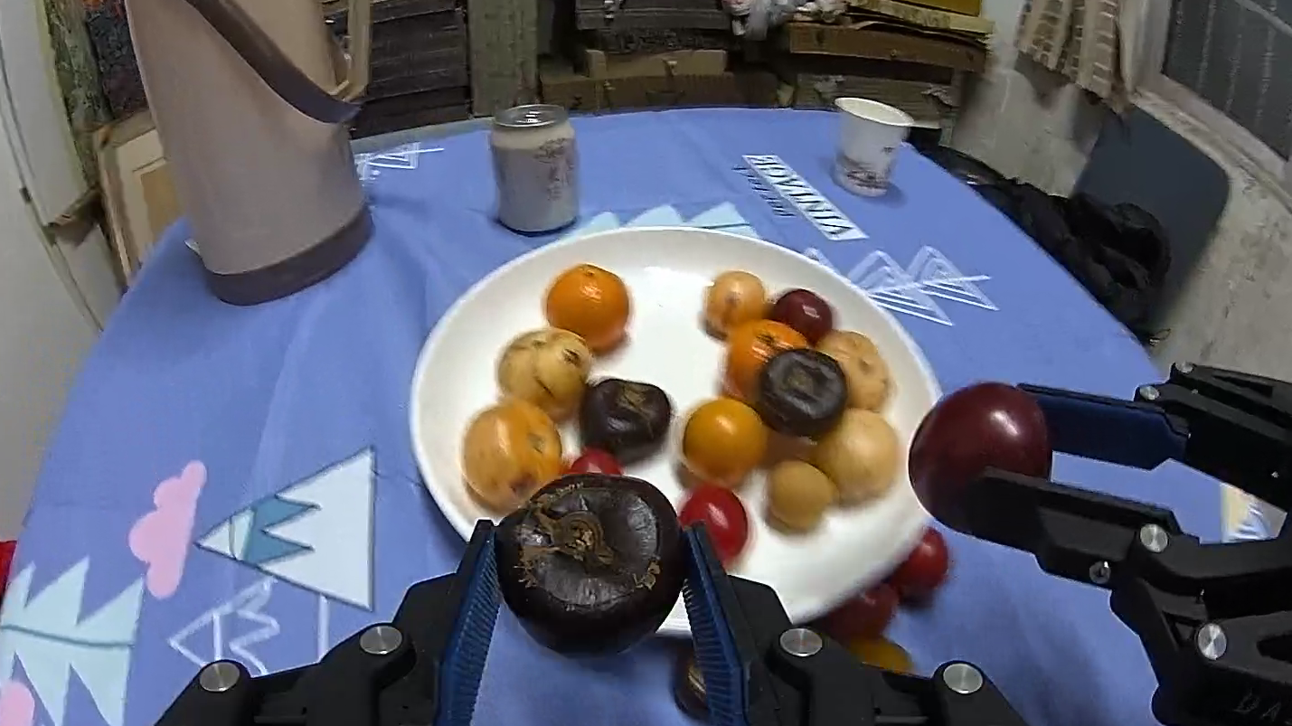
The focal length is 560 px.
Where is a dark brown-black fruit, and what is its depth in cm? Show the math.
Location: (589, 562)
Edge pixels: (500, 568), (686, 559)
Size in the image = √((686 − 500)² + (568 − 559)²) = 186 px
Actual size ≈ 3.8 cm
Depth = focal length × actual size ÷ size in the image = 560 × 3.8 ÷ 186 = 11.4 cm
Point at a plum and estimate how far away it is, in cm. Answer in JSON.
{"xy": [980, 454], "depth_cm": 10.7}
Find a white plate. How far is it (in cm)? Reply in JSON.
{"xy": [664, 250], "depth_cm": 34.6}
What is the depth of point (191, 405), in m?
0.299
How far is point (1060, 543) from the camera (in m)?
0.082
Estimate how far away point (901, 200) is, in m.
0.467
